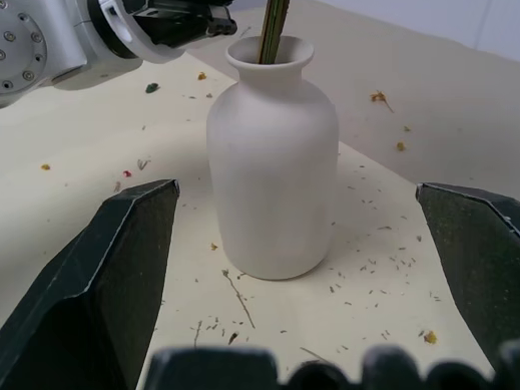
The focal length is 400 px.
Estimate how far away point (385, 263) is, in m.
0.268
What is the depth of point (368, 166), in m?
0.362
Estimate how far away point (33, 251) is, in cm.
26.5
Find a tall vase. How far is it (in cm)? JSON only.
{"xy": [274, 130], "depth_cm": 19.9}
